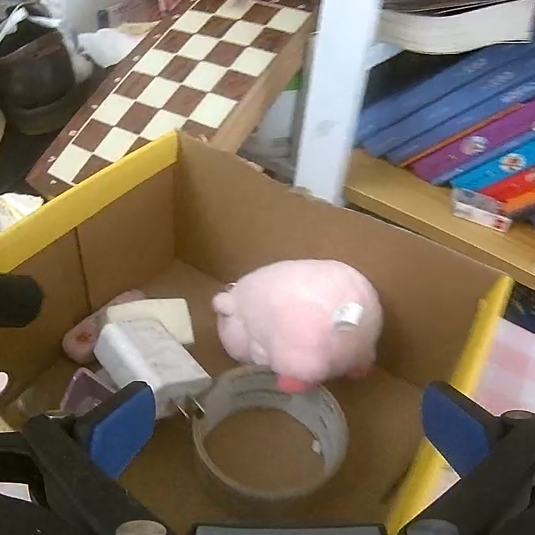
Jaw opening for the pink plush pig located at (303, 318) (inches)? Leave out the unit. 3.9
